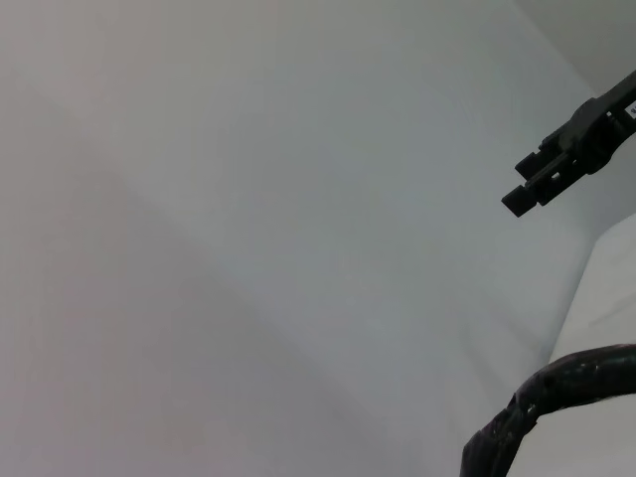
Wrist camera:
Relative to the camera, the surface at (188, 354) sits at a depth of 36.8 cm.
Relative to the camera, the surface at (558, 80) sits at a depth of 80.2 cm.
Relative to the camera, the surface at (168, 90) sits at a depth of 44.5 cm.
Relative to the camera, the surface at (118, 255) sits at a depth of 36.9 cm.
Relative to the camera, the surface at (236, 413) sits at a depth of 37.0 cm.
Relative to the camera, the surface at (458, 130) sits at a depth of 63.0 cm.
